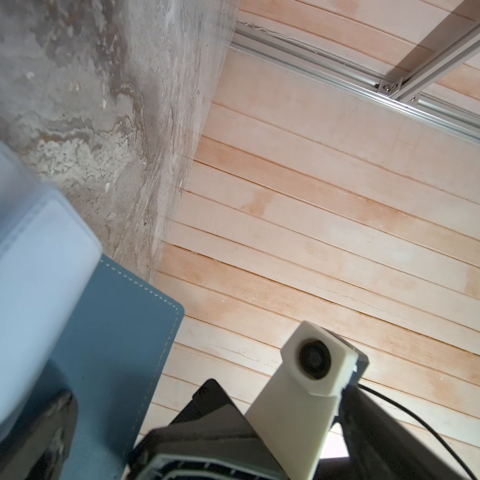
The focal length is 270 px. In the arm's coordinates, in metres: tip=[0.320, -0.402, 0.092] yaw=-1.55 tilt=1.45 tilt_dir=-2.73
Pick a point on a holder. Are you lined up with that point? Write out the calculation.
Holder: pixel (120, 345)
Spot straight below the gripper: (54, 356)
Error right in the picture ≈ 0.000 m
Error up in the picture ≈ -0.021 m, ignoring height (the point only appears above the landing spot because of the viewpoint)
Picture right, in the arm's axes = (cos(yaw), sin(yaw)) = (cos(-1.55), sin(-1.55)) = (0.021, -1.000)
Picture up, in the arm's axes = (-sin(yaw), cos(yaw)) = (1.000, 0.021)
Move = error right * picture right + error up * picture up = 0.000 * (0.021, -1.000) + (-0.021) * (1.000, 0.021) = (-0.021, 0.000) m
Goal = tip + move = (0.320, -0.402) + (-0.021, 0.000) = (0.299, -0.402) m
Distance to move = sqrt((-0.021)^2 + 0.000^2) = 0.021 m
Lined up (within 0.02 m)? 0.021 >= 0.02, so no
